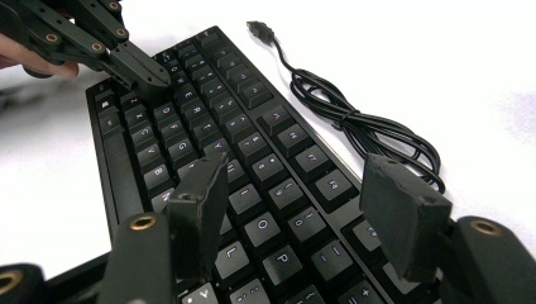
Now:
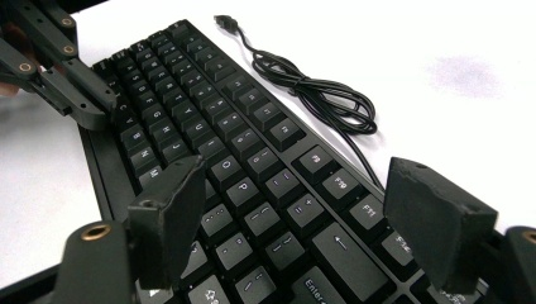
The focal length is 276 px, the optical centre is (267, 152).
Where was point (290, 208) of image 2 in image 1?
[342, 297]
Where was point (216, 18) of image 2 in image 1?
[249, 24]
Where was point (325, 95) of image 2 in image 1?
[378, 135]
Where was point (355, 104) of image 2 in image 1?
[415, 151]
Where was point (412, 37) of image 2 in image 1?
[481, 64]
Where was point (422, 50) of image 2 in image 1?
[495, 82]
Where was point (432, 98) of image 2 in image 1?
[511, 148]
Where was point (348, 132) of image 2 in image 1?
hidden
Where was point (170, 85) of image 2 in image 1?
[197, 109]
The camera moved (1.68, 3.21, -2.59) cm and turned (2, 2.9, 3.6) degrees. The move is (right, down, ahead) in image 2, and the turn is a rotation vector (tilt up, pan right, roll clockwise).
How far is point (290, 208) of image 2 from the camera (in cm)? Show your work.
Match in image 1: (342, 297)
Lens distortion: small
With the camera's turn undone = (342, 297) rotated by (-2, -2.9, -3.6) degrees = (338, 303)
Disparity in y = 303 − 208 = 95 px
Pixels from centre = 303 − 152 = 151 px
Depth = (focal length × move down − pixels from centre × move ahead) ÷ disparity = (276 × 3.21 − 151 × (-2.59)) ÷ 95 = (885.96 − (-391.09)) ÷ 95 = 1277.05 ÷ 95 = 13.4 cm
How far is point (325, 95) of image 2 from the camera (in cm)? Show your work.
Match in image 1: (378, 135)
Lens distortion: small
With the camera's turn undone = (378, 135) rotated by (-2, -2.9, -3.6) degrees = (361, 139)
Disparity in y = 139 − 95 = 44 px
Pixels from centre = 139 − 152 = -13 px
Depth = (focal length × move down − pixels from centre × move ahead) ÷ disparity = (276 × 3.21 − (-13) × (-2.59)) ÷ 44 = (885.96 − 33.67) ÷ 44 = 852.29 ÷ 44 = 19.4 cm
